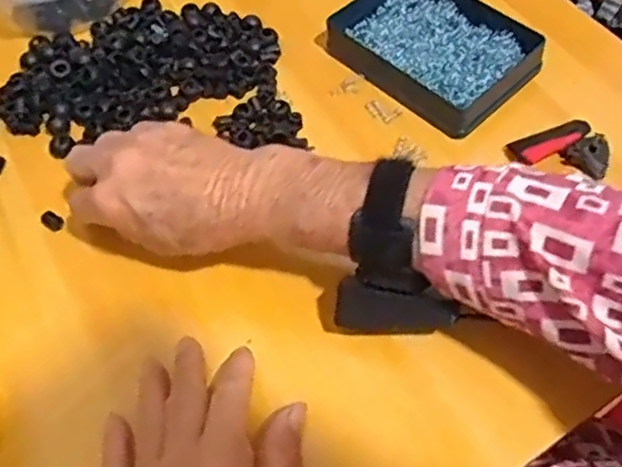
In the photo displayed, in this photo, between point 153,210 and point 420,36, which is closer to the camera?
point 153,210

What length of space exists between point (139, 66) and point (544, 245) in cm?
35.9

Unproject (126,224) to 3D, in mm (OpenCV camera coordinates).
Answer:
(-105, -6, 390)

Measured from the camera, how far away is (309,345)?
16.14 inches

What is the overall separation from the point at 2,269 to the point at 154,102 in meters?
0.159

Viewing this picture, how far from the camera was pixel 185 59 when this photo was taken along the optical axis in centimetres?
53.1

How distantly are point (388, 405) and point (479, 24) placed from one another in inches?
12.49

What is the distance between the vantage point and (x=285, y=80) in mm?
521

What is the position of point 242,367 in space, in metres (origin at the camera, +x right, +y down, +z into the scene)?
(-0.037, 0.072, 0.381)

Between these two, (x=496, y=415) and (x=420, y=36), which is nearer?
(x=496, y=415)

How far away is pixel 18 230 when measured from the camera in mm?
472

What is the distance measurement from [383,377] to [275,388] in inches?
2.47

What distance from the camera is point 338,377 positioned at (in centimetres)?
39.9

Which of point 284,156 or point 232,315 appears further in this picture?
point 232,315

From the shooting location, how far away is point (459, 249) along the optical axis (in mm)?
328

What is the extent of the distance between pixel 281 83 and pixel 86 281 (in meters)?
0.206

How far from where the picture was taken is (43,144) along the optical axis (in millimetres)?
510

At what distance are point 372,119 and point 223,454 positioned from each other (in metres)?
0.268

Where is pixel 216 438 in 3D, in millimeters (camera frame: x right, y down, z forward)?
(-44, 97, 338)

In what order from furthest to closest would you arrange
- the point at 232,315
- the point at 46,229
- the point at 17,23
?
1. the point at 17,23
2. the point at 46,229
3. the point at 232,315

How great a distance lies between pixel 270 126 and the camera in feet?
1.617

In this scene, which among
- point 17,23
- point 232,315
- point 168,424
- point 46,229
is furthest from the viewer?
point 17,23

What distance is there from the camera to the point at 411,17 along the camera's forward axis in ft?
1.766
